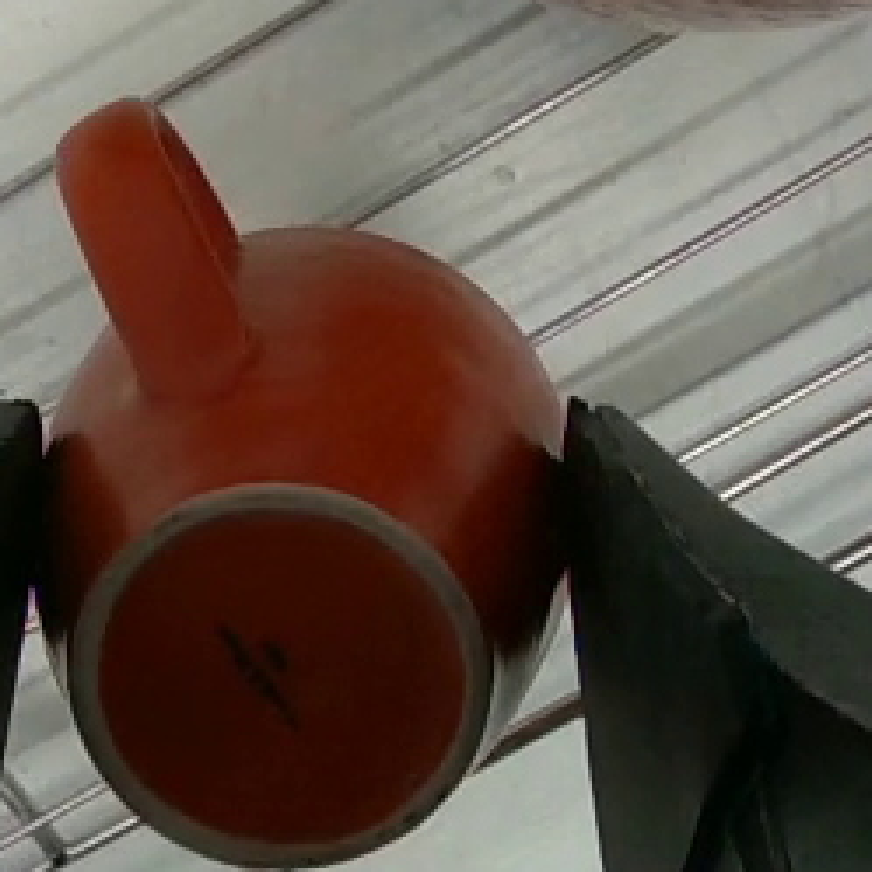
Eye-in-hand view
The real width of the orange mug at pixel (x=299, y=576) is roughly 5 centimeters.
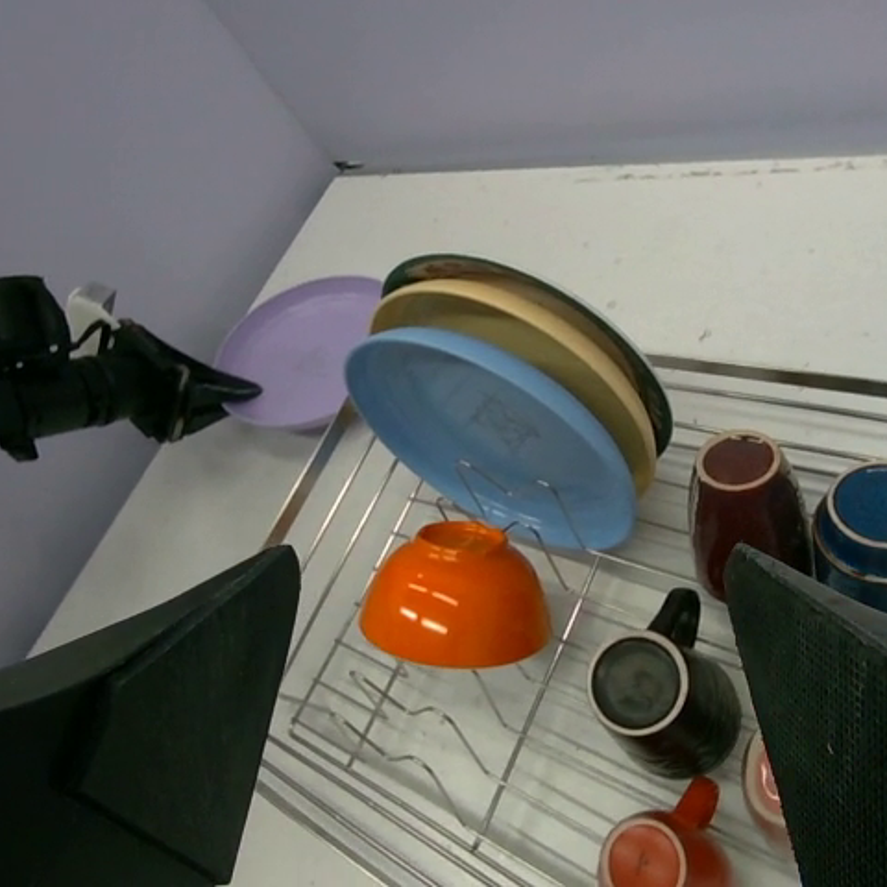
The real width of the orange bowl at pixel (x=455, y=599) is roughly 10 centimeters.
